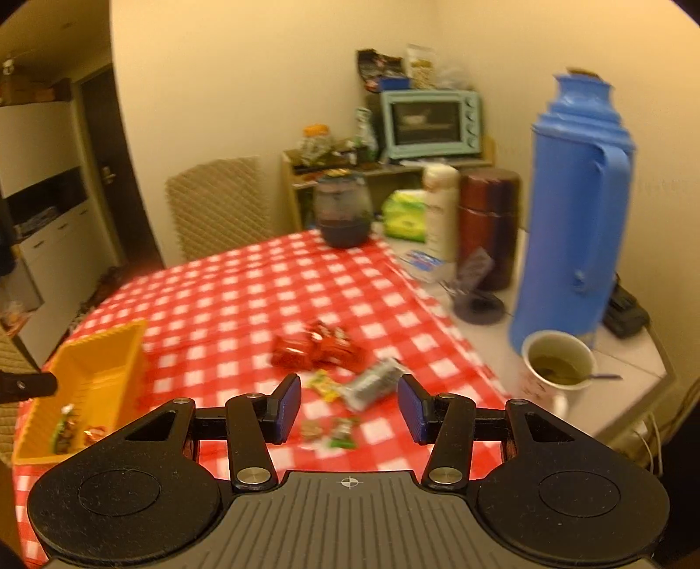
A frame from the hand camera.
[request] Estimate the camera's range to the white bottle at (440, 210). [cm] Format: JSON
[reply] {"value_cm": 58.0}
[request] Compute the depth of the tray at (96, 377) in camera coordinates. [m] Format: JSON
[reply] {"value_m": 0.448}
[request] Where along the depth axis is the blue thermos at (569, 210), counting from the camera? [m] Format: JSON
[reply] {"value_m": 0.268}
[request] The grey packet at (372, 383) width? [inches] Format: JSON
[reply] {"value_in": 1.6}
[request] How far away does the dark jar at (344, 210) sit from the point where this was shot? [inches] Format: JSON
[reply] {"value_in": 26.9}
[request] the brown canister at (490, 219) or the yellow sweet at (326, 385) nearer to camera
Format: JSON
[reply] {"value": "yellow sweet"}
